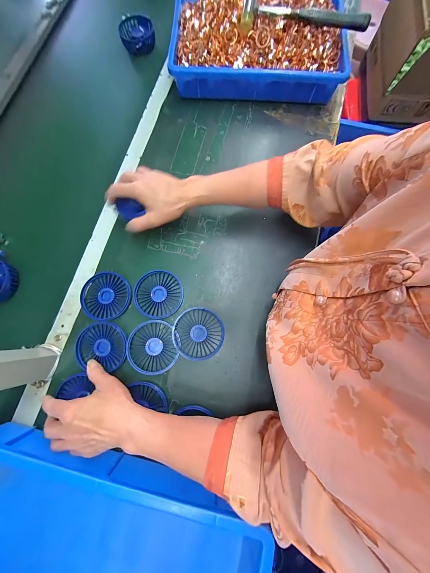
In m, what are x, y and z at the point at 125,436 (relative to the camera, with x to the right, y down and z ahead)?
(-0.112, 0.187, 0.252)

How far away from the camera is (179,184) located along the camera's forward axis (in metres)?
0.323

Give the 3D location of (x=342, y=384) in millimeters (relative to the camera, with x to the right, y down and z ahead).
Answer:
(106, 81, 167)

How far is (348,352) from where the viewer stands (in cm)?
19.0

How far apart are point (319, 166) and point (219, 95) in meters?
0.337

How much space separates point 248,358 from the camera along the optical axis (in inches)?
13.77

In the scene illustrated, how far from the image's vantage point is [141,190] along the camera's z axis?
326 millimetres

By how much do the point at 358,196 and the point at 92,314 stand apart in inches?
17.44

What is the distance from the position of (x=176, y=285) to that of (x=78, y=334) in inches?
7.51

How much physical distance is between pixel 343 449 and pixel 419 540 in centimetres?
4.5

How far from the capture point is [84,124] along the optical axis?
24.07 inches

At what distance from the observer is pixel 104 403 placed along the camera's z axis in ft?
0.879

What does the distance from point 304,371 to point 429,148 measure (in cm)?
23.2

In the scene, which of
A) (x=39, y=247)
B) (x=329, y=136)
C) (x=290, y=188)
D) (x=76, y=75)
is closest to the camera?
(x=290, y=188)

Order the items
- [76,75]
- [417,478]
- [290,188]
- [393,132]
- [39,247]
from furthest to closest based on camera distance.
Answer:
1. [39,247]
2. [393,132]
3. [76,75]
4. [290,188]
5. [417,478]

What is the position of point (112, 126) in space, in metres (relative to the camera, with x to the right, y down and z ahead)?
(-0.320, -0.496, 0.625)

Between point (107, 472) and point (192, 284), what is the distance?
0.288 m

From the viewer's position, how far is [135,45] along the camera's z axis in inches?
19.87

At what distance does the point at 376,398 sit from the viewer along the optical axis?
146mm

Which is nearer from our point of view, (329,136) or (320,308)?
(320,308)

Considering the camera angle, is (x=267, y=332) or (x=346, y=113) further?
(x=346, y=113)

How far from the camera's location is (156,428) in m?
0.256

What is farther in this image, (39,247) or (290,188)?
(39,247)
